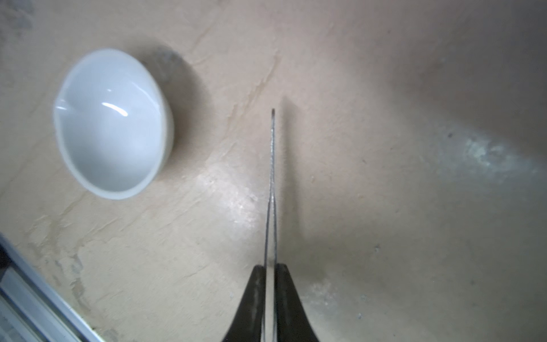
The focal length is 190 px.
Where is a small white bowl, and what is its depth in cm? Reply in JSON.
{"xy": [114, 124], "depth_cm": 10.4}
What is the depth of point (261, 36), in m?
0.097
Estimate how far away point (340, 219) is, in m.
0.100
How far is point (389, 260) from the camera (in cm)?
9.8
